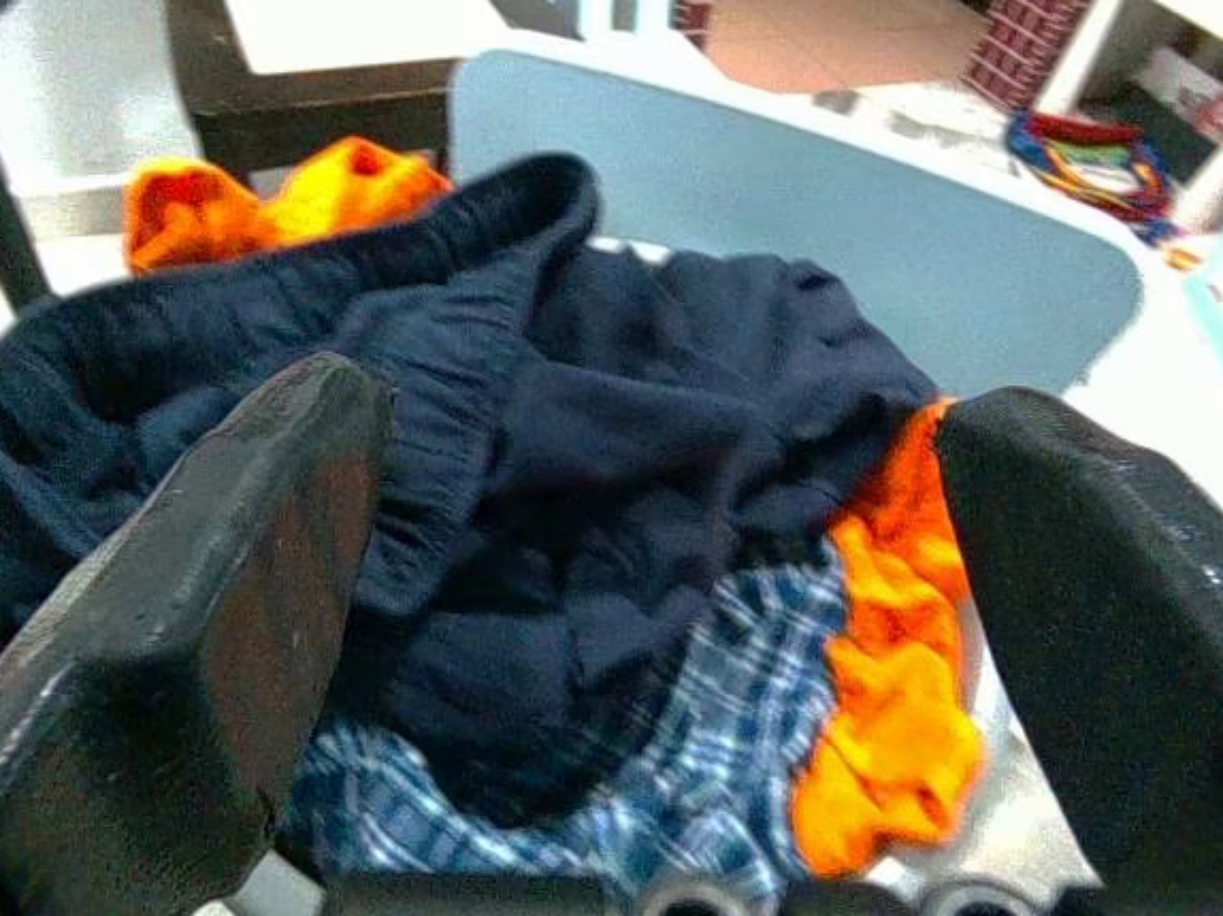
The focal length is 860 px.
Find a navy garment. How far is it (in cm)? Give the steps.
Location: (614, 420)
Endpoints: (344, 239), (501, 762)
Apparent size = √((501 − 344)² + (762 − 239)²) = 546 px
Physical size ≈ 19.0 cm
Distance = focal length × physical size / apparent size = 860 × 19.0 / 546 = 29.9 cm
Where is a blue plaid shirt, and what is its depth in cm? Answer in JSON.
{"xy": [691, 799], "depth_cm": 24.9}
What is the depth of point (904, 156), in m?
0.426
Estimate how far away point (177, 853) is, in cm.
6.4
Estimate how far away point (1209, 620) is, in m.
0.062
